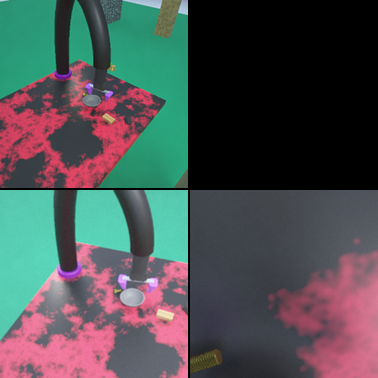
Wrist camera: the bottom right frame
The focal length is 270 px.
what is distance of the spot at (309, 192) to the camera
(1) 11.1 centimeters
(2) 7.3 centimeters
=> 1
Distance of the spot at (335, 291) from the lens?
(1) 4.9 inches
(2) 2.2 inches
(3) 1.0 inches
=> 1
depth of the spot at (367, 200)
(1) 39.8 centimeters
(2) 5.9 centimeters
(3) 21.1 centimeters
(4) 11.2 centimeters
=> 4
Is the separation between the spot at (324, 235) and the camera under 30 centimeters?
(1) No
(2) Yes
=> 2
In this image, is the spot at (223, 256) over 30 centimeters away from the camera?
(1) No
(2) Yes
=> 1
